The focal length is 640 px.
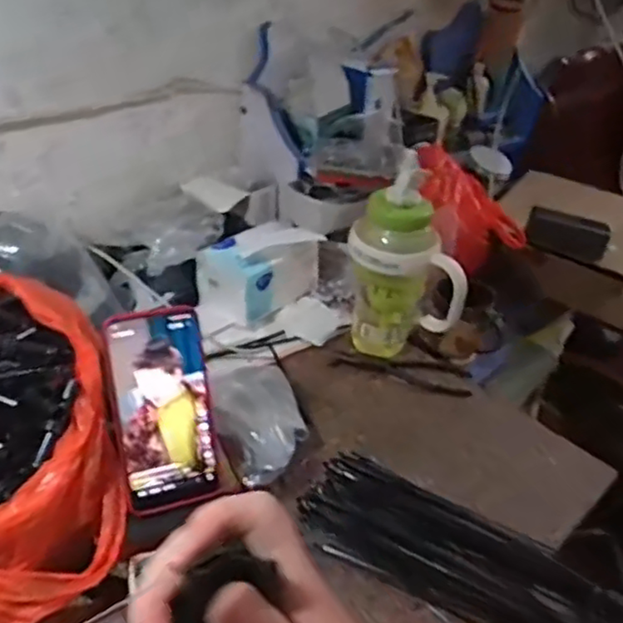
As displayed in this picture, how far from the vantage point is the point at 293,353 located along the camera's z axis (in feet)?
2.69

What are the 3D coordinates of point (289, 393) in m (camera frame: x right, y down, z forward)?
(-0.025, 0.091, 0.724)

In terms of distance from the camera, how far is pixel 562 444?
2.347ft

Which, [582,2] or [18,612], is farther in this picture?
[582,2]

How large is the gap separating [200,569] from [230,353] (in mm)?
583

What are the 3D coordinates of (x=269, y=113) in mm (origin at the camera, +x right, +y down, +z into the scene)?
(-62, -289, 931)

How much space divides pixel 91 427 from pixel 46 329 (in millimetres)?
100

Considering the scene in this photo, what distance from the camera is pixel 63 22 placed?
73.8 centimetres

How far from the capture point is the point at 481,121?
1.32 metres

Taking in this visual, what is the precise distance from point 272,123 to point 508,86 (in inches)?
25.10

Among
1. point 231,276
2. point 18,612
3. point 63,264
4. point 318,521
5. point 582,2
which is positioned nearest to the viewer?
point 18,612

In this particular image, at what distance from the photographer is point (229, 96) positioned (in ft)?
3.10

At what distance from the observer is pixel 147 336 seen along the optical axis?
53.0cm

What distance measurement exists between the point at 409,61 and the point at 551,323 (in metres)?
0.56

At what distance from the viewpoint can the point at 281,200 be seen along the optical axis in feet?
3.12

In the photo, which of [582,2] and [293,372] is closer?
[293,372]

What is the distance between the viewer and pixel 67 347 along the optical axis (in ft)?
1.88

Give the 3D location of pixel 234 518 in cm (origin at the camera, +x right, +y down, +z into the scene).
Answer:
(-2.9, 7.8, 24.6)

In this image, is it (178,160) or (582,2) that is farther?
(582,2)

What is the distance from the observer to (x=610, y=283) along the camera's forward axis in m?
1.02

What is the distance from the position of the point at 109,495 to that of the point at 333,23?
732mm

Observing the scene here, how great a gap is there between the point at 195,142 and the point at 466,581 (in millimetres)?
681

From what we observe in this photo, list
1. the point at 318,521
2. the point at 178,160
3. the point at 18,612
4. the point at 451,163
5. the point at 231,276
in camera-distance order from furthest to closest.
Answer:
the point at 451,163
the point at 178,160
the point at 231,276
the point at 318,521
the point at 18,612
